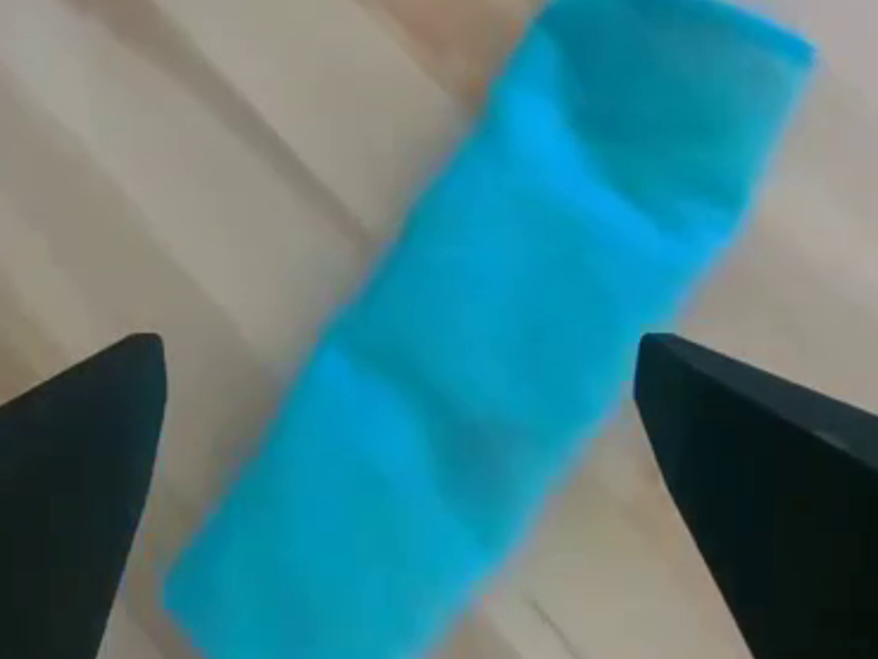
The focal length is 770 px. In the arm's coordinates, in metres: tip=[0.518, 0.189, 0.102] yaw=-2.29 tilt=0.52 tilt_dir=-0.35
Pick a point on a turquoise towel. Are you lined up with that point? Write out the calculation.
Turquoise towel: at (510, 308)
Where the gripper would land: (468, 356)
Gap right in the image: about 0.010 m
Gap up in the image: about 0.013 m
Image right, in the arm's axes = (cos(yaw), sin(yaw)) = (cos(-2.29), sin(-2.29)) = (-0.659, -0.752)
Image up, in the arm's axes = (-sin(yaw), cos(yaw)) = (0.752, -0.659)
Move = gap right * image right + gap up * image up = 0.010 * (-0.659, -0.752) + 0.013 * (0.752, -0.659) = (0.003, -0.016) m
New position = tip + move = (0.518, 0.189) + (0.003, -0.016) = (0.521, 0.173) m
Distance to move = sqrt(0.003^2 + (-0.016)^2) = 0.016 m
Lined up (within 0.02 m)? 0.016 < 0.02, so yes
